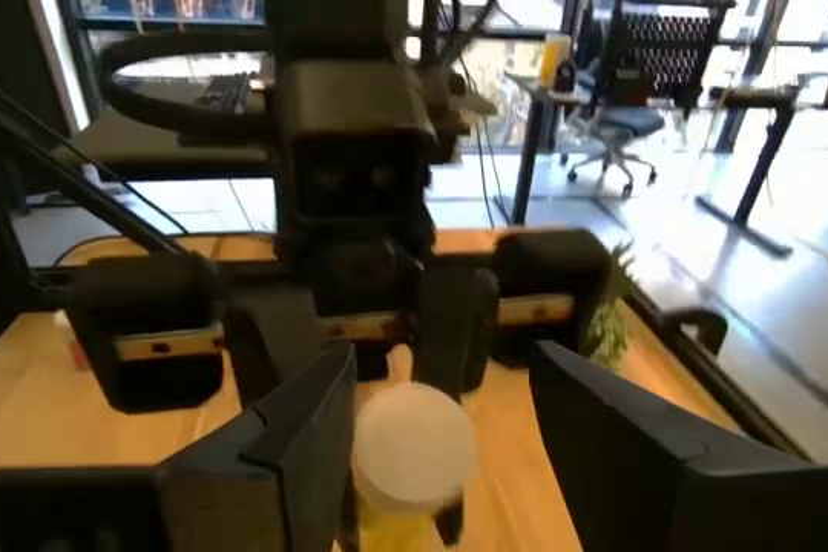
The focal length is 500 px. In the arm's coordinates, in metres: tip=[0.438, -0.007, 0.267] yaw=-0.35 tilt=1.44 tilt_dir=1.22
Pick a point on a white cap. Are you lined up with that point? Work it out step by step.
White cap: pixel (413, 434)
Going straight down, the gripper lands at: (445, 417)
Gap right in the picture ~ -0.007 m
Gap up in the picture ~ -0.004 m
Picture right, in the arm's axes = (cos(yaw), sin(yaw)) = (cos(-0.35), sin(-0.35)) = (0.939, -0.343)
Picture up, in the arm's axes = (-sin(yaw), cos(yaw)) = (0.343, 0.939)
Move = gap right * picture right + gap up * picture up = -0.007 * (0.939, -0.343) + (-0.004) * (0.343, 0.939) = (-0.008, -0.001) m
Target = tip + move = (0.438, -0.007) + (-0.008, -0.001) = (0.430, -0.008) m
Length of the move = sqrt((-0.008)**2 + (-0.001)**2) = 0.008 m
Lined up (within 0.02 m)? 0.008 < 0.02, so yes
